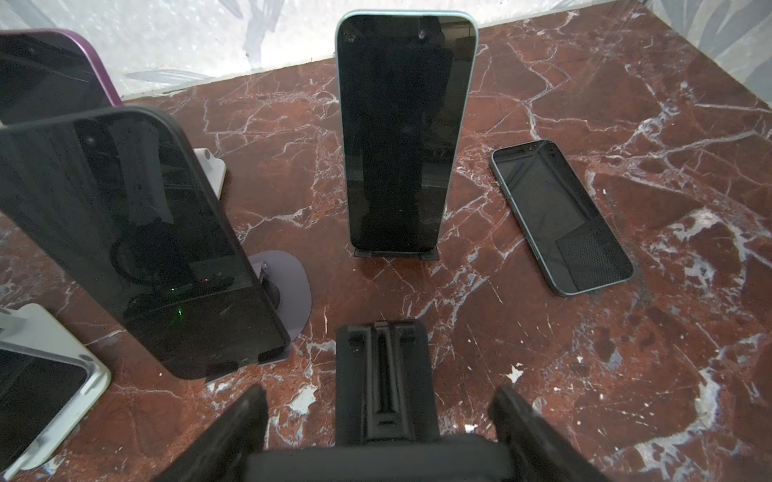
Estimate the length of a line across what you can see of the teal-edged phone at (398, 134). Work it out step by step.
Physical size ≈ 6.9 cm
Edge pixels: (342, 134), (458, 135)
Size in the image = sqrt((458 - 342)^2 + (135 - 134)^2) = 116 px
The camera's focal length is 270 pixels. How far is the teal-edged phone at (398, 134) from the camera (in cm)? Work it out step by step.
Depth = focal length * physical size / size in the image = 270 * 6.9 / 116 = 16.1 cm
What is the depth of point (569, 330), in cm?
21.4
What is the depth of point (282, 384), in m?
0.204
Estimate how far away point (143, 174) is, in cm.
10.5
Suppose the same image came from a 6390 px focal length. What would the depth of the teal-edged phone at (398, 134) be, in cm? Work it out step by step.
Depth = focal length * physical size / size in the image = 6390 * 6.9 / 116 = 380.1 cm
